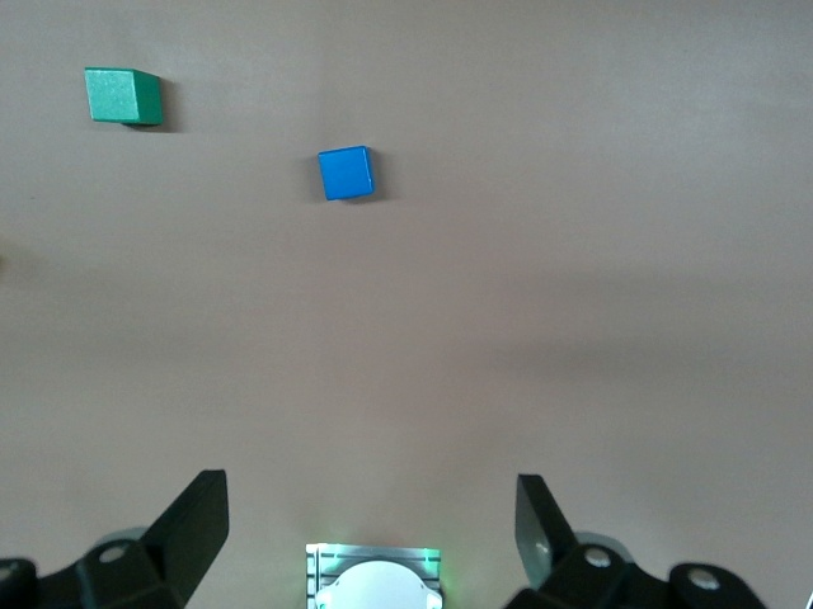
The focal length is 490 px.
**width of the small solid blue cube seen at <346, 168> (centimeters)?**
5.2cm

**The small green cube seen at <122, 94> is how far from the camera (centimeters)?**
48.1cm

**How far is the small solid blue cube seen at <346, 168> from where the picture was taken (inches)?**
20.0in

